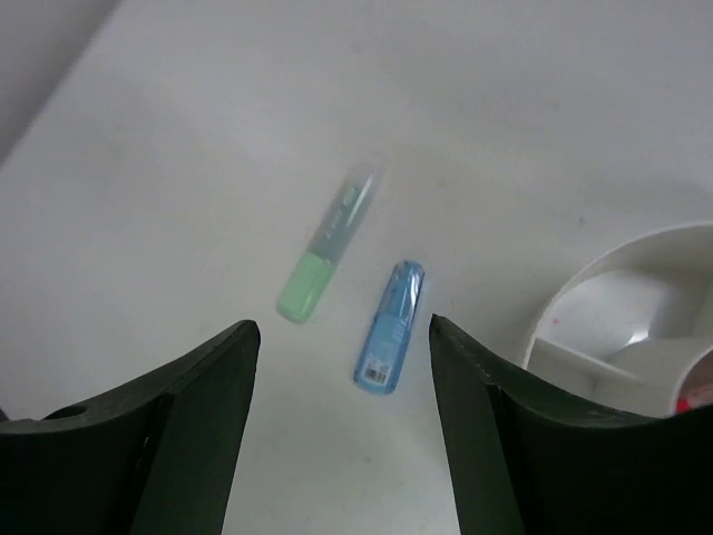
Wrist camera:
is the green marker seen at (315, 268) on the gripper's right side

no

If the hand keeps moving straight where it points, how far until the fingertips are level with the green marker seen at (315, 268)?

4 in

